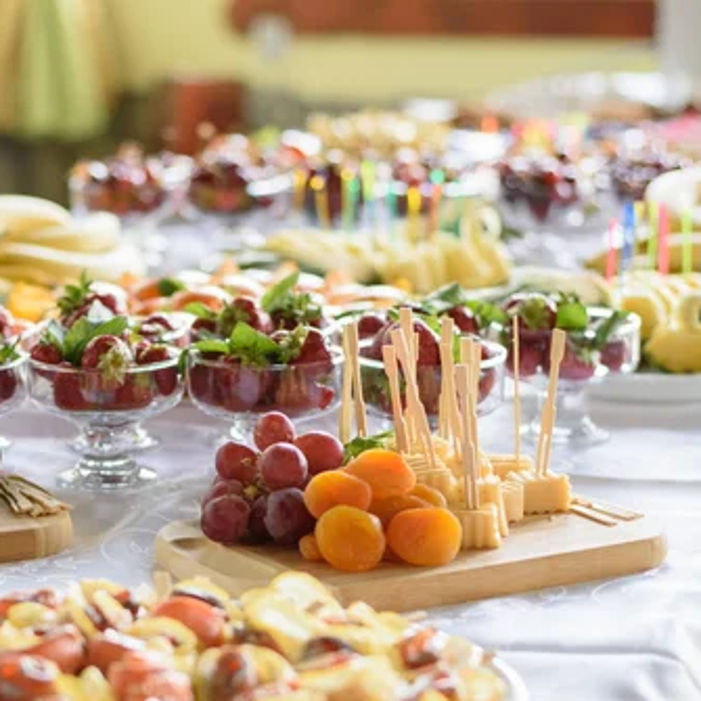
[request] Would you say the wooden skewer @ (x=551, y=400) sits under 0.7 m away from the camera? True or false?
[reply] false
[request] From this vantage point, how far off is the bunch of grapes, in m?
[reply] 1.54
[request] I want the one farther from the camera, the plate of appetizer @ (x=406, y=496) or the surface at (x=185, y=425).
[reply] surface at (x=185, y=425)
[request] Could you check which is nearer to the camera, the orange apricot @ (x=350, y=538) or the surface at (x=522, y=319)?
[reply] orange apricot @ (x=350, y=538)
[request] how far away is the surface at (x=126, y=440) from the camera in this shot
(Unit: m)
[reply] 1.77
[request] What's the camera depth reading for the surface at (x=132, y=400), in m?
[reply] 1.70
